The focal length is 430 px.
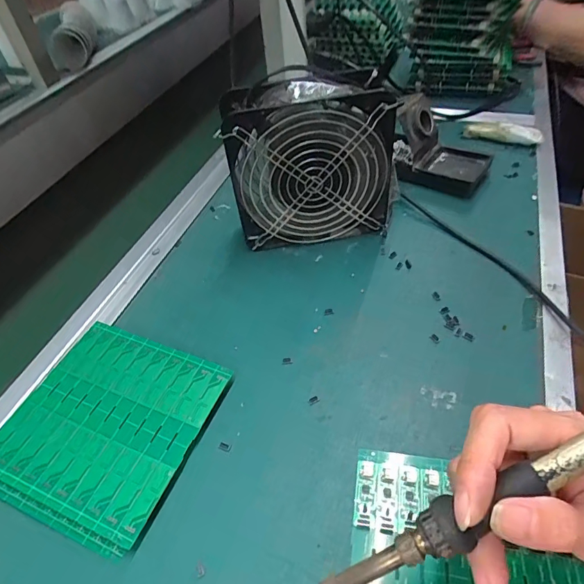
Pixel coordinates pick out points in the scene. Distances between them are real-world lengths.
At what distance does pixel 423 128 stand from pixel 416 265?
176 mm

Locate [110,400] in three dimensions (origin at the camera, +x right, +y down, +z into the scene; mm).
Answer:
(-141, 84, 333)

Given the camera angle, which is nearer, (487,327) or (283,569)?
(283,569)

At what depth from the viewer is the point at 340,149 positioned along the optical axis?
380mm

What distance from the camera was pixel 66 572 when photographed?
270 millimetres

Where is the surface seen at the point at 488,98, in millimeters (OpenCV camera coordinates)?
(287, -283, 626)

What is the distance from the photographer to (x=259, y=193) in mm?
403

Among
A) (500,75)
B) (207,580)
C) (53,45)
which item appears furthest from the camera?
(53,45)

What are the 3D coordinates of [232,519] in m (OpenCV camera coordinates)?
(-0.039, 0.148, 0.279)

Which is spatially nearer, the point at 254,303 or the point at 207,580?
the point at 207,580

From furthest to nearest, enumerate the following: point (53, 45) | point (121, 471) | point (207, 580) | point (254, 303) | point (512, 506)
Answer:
point (53, 45)
point (254, 303)
point (121, 471)
point (207, 580)
point (512, 506)

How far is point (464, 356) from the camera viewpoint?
35.2 cm

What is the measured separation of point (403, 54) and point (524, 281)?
0.420m

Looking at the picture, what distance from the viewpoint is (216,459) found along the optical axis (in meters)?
0.308

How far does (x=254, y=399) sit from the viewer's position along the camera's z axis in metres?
0.339

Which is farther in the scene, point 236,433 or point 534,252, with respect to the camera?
point 534,252

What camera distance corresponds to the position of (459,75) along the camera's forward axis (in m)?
0.612

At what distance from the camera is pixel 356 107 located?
0.359 m

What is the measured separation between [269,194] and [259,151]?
4.5cm

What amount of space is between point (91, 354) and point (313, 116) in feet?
0.893

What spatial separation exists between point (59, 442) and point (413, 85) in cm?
64.7

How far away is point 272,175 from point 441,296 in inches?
7.46

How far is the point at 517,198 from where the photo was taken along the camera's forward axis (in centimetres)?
48.2
